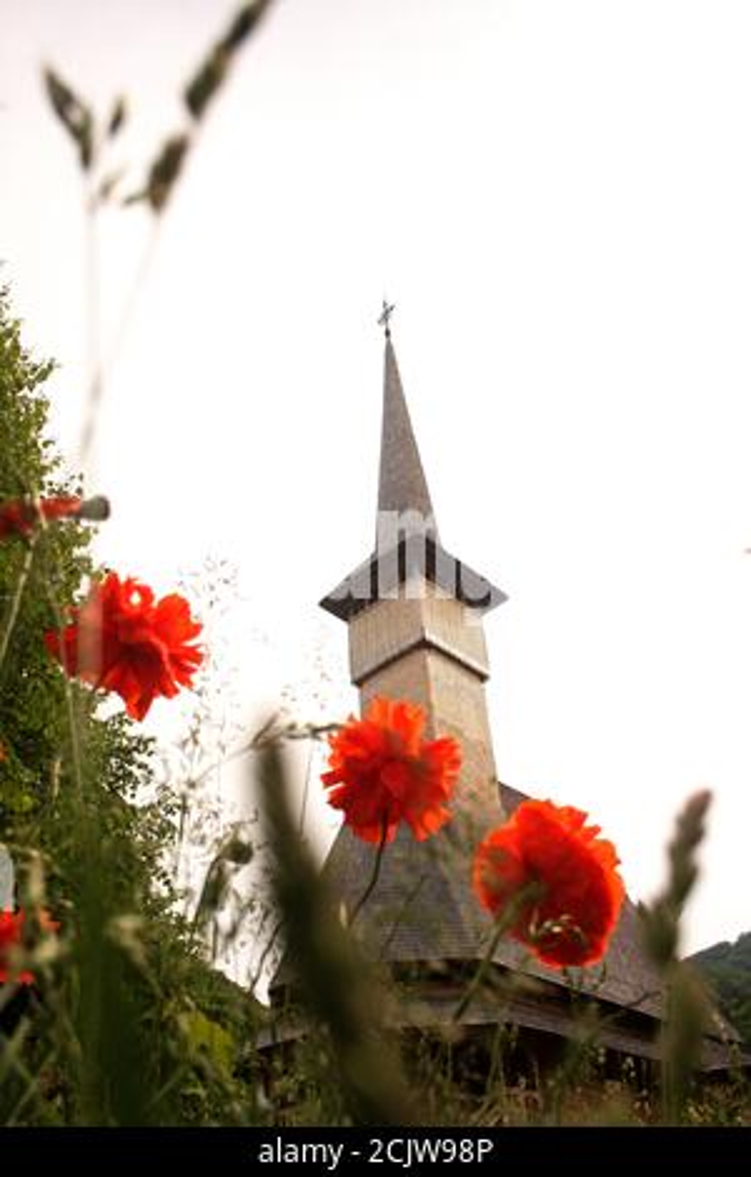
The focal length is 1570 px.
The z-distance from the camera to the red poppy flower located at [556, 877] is 69.5cm.
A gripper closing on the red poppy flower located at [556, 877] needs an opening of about 7.4cm.
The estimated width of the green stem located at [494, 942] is 0.3cm.
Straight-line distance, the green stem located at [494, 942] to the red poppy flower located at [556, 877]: 4.3cm.
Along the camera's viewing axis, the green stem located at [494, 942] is 67.5cm out.
